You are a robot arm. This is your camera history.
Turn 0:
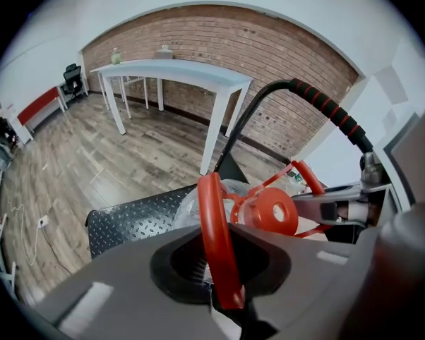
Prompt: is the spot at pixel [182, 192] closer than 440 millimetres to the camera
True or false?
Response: false

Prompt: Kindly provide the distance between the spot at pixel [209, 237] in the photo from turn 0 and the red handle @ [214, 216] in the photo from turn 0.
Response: approx 15 millimetres

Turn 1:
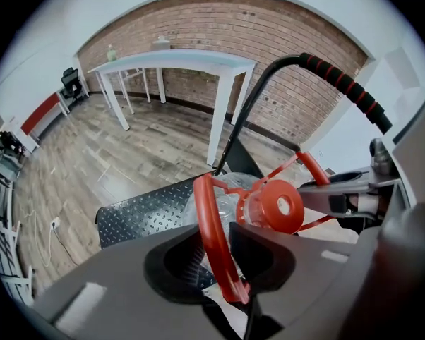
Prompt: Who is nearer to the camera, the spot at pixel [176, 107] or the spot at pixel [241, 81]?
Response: That would be the spot at pixel [241, 81].

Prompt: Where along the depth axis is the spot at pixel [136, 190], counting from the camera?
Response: 704 millimetres, roughly.

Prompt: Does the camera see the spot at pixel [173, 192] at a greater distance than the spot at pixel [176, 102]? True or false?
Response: false

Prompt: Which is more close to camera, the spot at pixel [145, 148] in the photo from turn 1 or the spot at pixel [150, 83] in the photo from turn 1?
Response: The spot at pixel [145, 148] in the photo from turn 1 is closest.

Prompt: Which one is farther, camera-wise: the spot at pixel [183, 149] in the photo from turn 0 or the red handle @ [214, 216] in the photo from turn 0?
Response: The spot at pixel [183, 149] in the photo from turn 0 sits farther back.

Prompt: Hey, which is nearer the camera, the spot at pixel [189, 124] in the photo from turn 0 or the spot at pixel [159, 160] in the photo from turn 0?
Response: The spot at pixel [159, 160] in the photo from turn 0 is closer to the camera.

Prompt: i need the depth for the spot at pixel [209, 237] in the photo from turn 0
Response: The camera is 65 millimetres from the spot at pixel [209, 237] in the photo from turn 0.

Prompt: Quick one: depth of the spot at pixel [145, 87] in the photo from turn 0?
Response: About 1115 millimetres from the camera.

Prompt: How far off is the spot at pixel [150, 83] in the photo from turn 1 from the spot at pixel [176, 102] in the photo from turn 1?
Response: About 513 millimetres.

